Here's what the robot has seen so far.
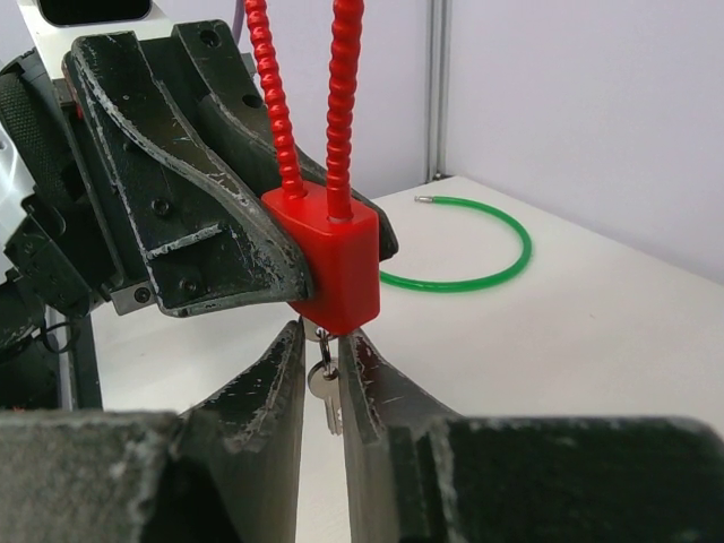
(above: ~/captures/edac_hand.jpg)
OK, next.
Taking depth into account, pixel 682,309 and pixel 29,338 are 70.8 cm apart.
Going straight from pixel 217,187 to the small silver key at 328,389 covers 6.8 cm.
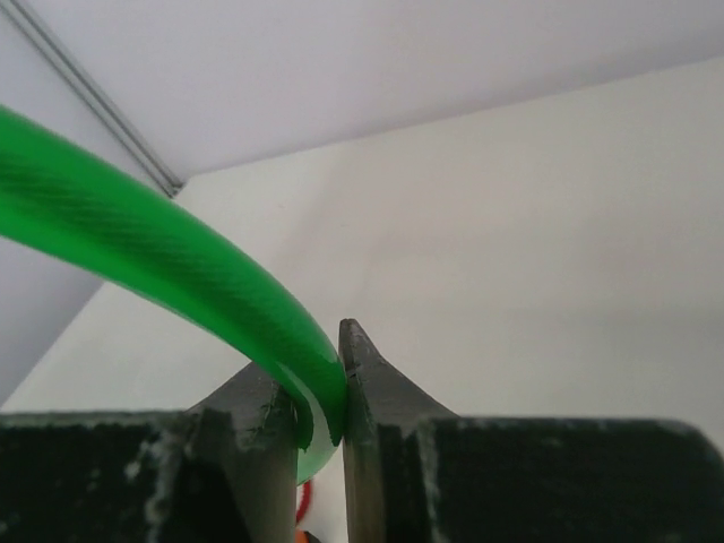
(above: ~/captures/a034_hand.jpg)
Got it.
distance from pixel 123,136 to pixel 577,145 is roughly 74.2 cm
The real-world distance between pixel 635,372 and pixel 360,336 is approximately 23.6 cm.
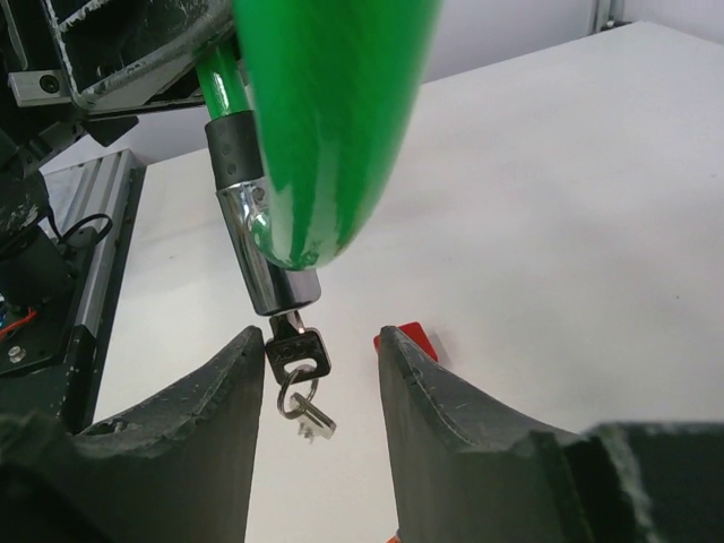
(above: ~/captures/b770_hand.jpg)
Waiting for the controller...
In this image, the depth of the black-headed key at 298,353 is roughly 14.3 cm.
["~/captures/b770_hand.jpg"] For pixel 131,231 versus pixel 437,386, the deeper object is pixel 131,231.
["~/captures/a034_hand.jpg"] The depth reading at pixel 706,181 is 36.7 cm.
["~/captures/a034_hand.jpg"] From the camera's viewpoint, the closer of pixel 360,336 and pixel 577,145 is pixel 360,336.
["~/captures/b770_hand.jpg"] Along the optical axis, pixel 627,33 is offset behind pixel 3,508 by 63.0 cm.
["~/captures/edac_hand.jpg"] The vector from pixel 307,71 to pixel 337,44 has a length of 78.4 cm.
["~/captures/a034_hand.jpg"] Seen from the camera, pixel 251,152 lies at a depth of 79.0 cm.
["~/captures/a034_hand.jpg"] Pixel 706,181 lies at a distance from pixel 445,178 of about 22.1 cm.
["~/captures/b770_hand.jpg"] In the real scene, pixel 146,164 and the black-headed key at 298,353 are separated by 66.4 cm, point to point.
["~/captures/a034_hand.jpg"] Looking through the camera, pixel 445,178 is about 51.6 cm away.
